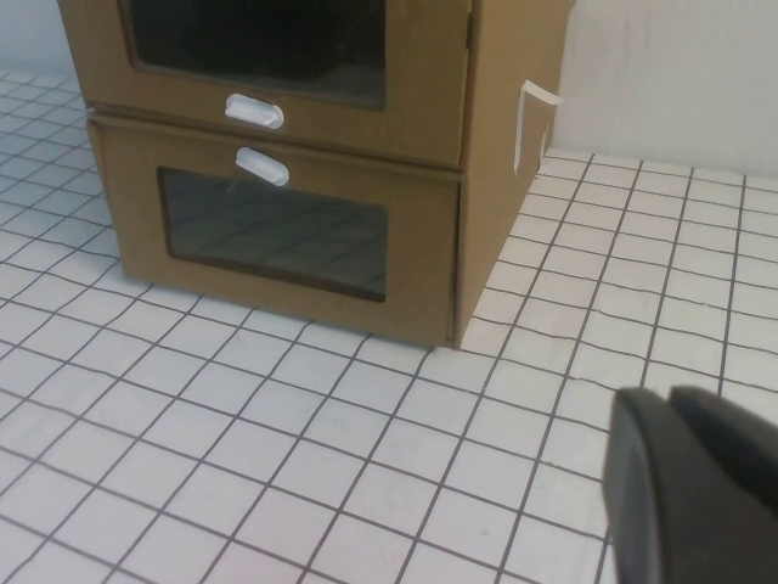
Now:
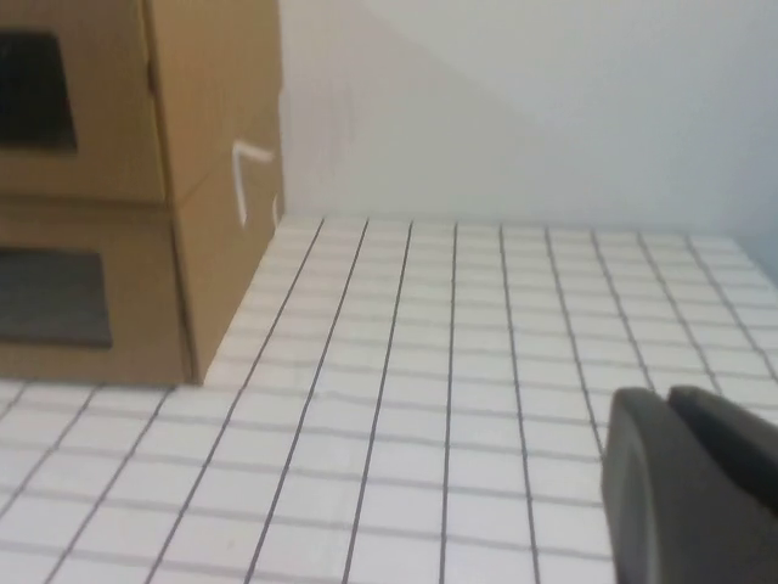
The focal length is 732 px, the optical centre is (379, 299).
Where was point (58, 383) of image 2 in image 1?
[332, 326]
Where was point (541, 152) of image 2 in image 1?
out of view
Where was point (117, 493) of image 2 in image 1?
[382, 454]
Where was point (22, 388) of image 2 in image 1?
[304, 327]
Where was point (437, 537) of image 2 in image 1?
hidden
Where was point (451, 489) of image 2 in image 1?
hidden
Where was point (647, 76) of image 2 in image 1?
out of view
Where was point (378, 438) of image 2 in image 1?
hidden
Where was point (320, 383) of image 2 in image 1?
[577, 363]
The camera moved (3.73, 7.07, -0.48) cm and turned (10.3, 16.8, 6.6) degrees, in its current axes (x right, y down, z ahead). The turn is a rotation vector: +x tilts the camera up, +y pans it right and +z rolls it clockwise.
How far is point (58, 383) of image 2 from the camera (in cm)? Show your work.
In image 1: (332, 326)
Lens distortion: small
Corrected for the turn = (332, 326) rotated by (-10.3, -16.8, -6.6) degrees = (113, 486)
Shift in y = 486 - 383 = 103 px
Pixels from centre = 486 - 299 = 187 px
Depth = (focal length * move down - pixels from centre * move ahead) / shift = (732 * 7.07 - 187 * (-0.48)) / 103 = (5175.24 - (-89.76)) / 103 = 5265 / 103 = 51.1 cm
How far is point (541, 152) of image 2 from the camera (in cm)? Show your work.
In image 1: out of view, so can't triangulate
Estimated depth ~ 75.6 cm
